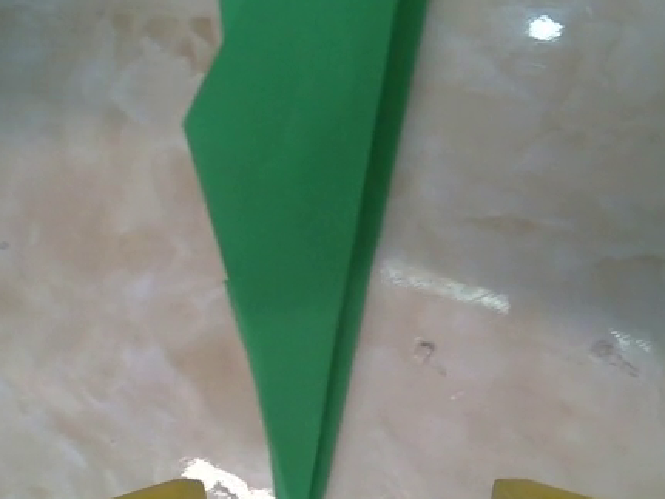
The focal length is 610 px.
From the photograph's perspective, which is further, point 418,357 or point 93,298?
point 93,298

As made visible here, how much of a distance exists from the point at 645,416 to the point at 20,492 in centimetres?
22.8

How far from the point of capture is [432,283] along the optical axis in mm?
190

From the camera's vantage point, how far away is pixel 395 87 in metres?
0.200

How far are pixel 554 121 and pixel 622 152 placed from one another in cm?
2.2

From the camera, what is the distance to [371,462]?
192 mm

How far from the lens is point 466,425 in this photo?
0.183m

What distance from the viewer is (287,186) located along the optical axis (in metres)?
0.208

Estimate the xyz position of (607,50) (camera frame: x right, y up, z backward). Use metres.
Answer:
(0.081, 0.059, -0.180)

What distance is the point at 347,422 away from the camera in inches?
7.68

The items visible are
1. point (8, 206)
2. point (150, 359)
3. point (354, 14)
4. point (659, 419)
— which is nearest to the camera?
point (659, 419)

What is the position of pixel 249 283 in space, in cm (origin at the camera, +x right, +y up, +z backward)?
(-2.9, -1.2, -21.1)

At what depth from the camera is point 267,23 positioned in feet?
0.697

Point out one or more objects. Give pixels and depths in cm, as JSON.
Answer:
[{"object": "plane", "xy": [307, 196], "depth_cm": 20.5}]

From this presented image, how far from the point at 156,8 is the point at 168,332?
0.121 meters

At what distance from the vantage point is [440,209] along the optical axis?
0.192 metres

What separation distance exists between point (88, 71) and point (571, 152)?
0.593ft

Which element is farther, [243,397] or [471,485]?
[243,397]
